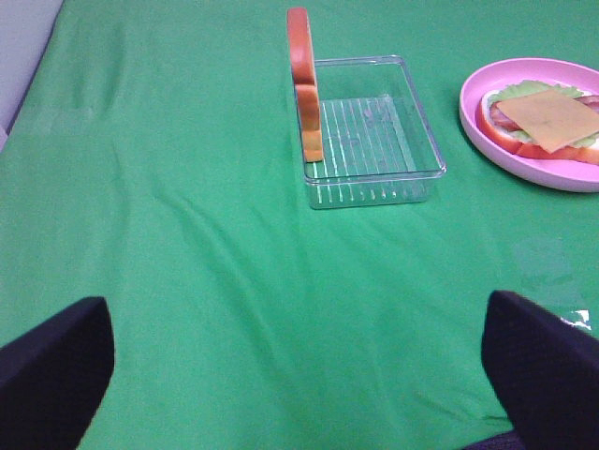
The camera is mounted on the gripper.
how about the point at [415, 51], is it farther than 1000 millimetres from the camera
no

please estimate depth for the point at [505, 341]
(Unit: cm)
11.0 centimetres

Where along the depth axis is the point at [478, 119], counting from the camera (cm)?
51.9 centimetres

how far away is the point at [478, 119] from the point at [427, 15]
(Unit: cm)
25.8 centimetres

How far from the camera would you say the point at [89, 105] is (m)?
0.563 metres

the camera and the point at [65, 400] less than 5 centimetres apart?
no

